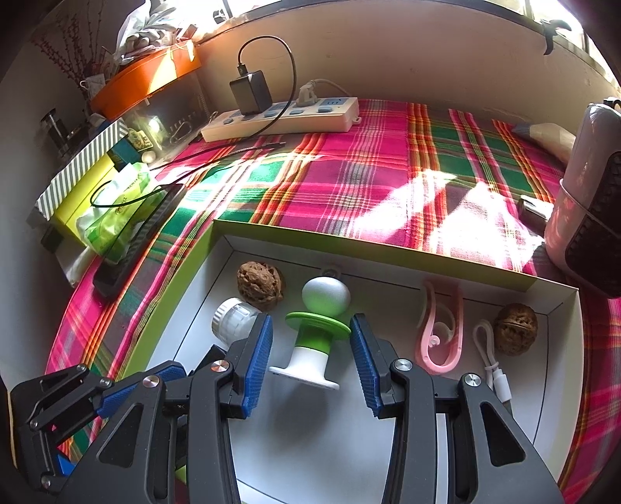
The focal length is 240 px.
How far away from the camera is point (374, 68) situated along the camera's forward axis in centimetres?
29.3

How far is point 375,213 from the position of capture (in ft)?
0.569

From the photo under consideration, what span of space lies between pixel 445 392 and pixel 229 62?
584 mm

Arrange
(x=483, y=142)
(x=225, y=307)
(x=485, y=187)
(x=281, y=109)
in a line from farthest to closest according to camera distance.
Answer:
(x=281, y=109), (x=483, y=142), (x=485, y=187), (x=225, y=307)

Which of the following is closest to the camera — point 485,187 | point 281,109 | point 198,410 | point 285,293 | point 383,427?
point 198,410

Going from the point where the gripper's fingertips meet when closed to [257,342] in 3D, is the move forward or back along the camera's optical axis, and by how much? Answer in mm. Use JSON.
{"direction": "back", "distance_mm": 35}

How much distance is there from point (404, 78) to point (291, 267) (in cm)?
37.5

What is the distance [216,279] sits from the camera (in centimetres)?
16.6

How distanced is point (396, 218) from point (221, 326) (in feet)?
0.454

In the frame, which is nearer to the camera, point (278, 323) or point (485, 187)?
point (278, 323)

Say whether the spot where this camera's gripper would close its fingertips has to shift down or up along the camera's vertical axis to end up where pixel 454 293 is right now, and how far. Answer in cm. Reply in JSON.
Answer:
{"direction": "up", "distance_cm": 1.9}

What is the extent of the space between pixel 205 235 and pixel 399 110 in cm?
31.9

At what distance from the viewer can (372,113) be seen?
11.35 inches

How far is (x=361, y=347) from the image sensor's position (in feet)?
0.305

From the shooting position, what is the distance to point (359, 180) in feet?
0.648

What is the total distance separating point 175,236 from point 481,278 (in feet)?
0.825

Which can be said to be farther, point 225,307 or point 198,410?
point 225,307

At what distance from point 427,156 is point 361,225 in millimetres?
124

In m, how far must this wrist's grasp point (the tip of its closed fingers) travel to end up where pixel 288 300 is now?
0.024

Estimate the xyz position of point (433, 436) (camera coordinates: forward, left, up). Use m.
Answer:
(0.044, -0.033, -0.047)

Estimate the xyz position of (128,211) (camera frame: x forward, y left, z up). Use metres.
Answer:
(0.246, 0.239, 0.064)

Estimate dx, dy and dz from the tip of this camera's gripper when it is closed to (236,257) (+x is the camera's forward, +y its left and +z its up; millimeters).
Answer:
(43, 55, 38)

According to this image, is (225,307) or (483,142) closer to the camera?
(225,307)

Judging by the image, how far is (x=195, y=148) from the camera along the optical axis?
0.357 meters

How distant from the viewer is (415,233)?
0.510ft

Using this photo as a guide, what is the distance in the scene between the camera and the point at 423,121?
255mm

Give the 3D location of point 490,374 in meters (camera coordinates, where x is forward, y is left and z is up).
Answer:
(0.086, -0.093, -0.059)
